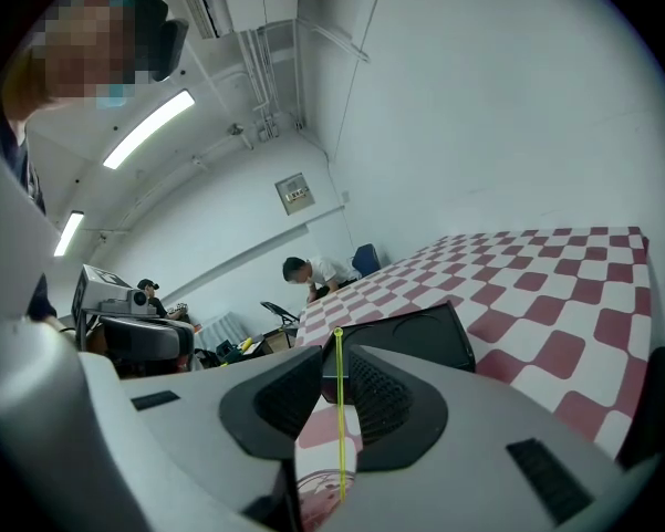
Which sits closer to the camera, pixel 465,248 or pixel 246,230, in this frame? Tell me briefly.
=> Of pixel 465,248 and pixel 246,230, the camera is closer to pixel 465,248.
Which sits closer to the camera, pixel 310,344 or pixel 243,229, in this frame? Tell me briefly.
=> Of pixel 310,344 and pixel 243,229, the camera is closer to pixel 310,344.
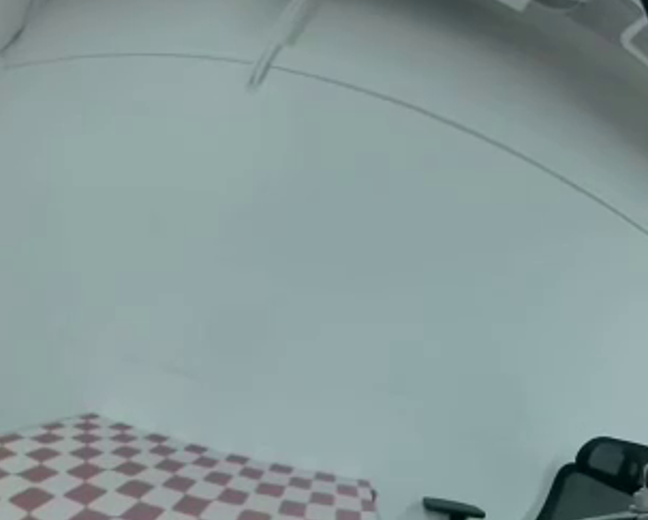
Which sits closer to the camera, pixel 495,78 or pixel 279,313, in this frame? Tell me briefly.
=> Of pixel 495,78 and pixel 279,313, the camera is closer to pixel 279,313.
Which sits closer to the camera, pixel 311,103 or pixel 473,384, in this frame? Tell me briefly.
=> Of pixel 311,103 and pixel 473,384, the camera is closer to pixel 473,384.
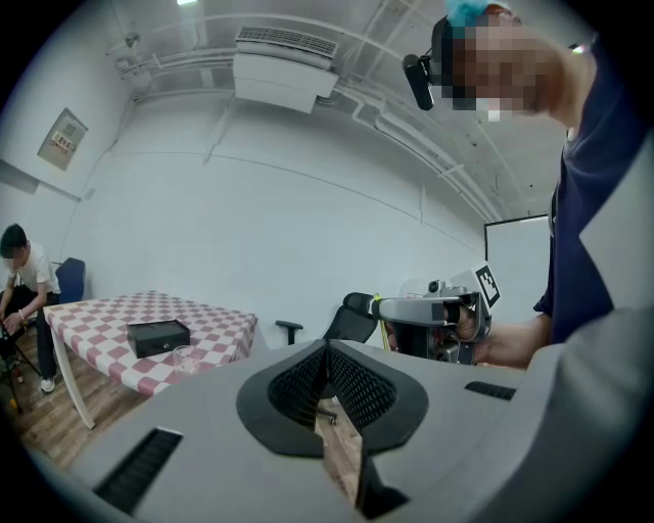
Which sits closer to the camera, pixel 404,350 or pixel 365,145, in this frame? Tell me briefly.
=> Of pixel 404,350 and pixel 365,145, the camera is closer to pixel 404,350.
Which sits closer to the camera, pixel 229,196 or pixel 327,187, in this frame? Tell me briefly.
=> Of pixel 229,196 and pixel 327,187, the camera is closer to pixel 229,196.
